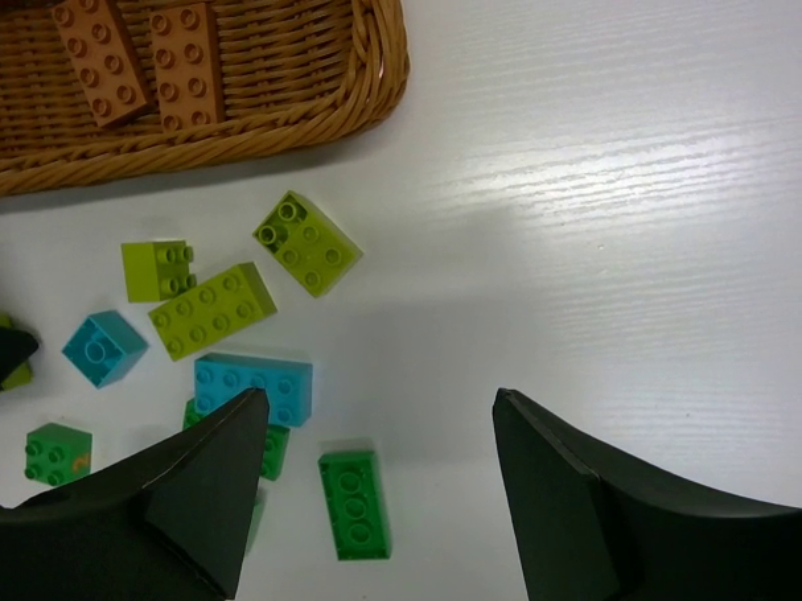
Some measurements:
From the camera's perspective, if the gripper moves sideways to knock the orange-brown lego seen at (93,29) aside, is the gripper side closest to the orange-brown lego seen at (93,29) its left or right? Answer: left
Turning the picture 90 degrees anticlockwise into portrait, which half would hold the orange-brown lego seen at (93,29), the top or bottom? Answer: bottom
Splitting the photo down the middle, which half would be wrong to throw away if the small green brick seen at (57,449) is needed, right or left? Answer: left
